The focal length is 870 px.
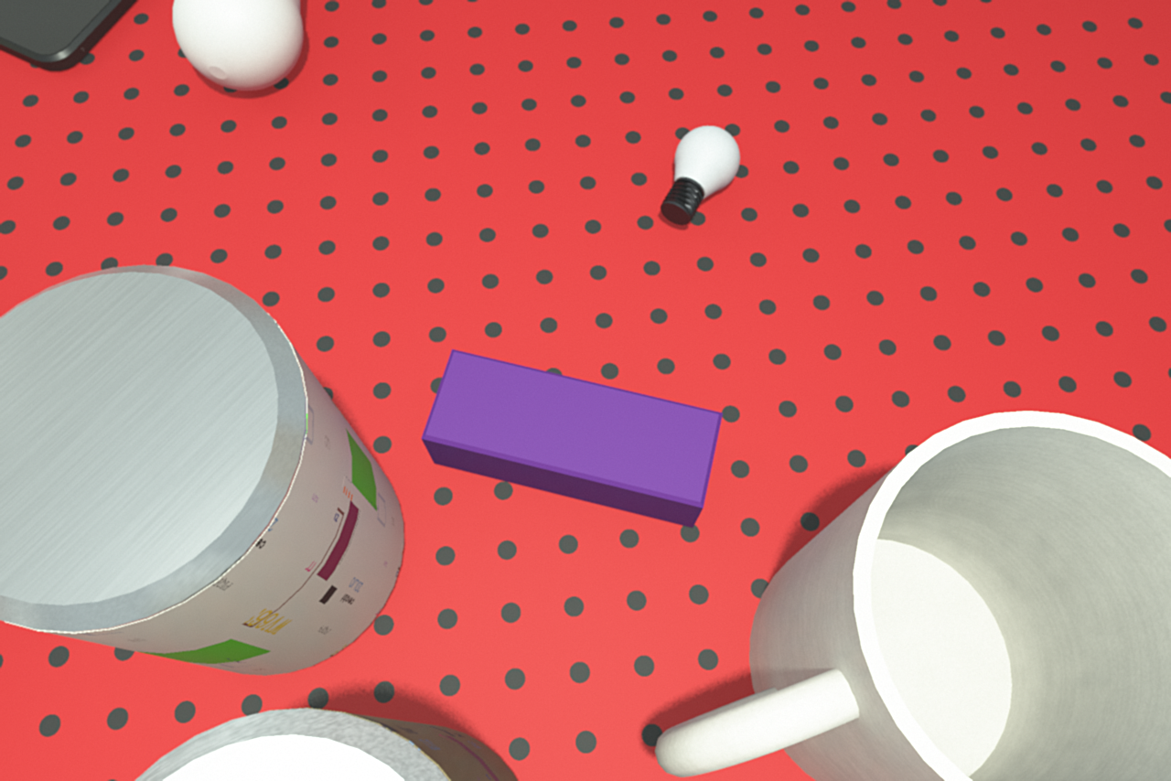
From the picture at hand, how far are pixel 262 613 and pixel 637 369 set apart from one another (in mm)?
145

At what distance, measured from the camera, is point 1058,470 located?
186 millimetres

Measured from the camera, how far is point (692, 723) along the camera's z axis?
175 millimetres

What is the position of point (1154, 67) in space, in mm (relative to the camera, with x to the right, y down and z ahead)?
(222, -126, 338)

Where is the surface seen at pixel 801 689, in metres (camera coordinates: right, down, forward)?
(0.041, 0.057, 0.164)

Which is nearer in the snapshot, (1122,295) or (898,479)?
(898,479)

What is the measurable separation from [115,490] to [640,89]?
0.244 meters

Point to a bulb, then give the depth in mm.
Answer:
(700,171), 295 mm

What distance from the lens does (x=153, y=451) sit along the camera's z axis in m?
0.160

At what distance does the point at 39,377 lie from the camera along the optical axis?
166 mm

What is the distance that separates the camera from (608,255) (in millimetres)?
304

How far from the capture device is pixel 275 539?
16.5 cm

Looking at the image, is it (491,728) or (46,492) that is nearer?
(46,492)

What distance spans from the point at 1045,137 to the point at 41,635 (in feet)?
1.240

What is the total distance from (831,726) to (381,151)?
25.0 centimetres

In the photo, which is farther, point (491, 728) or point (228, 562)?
point (491, 728)

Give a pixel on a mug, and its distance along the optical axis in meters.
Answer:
(970, 620), 0.253 meters

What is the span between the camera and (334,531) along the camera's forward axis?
192 mm

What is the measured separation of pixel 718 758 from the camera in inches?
6.54
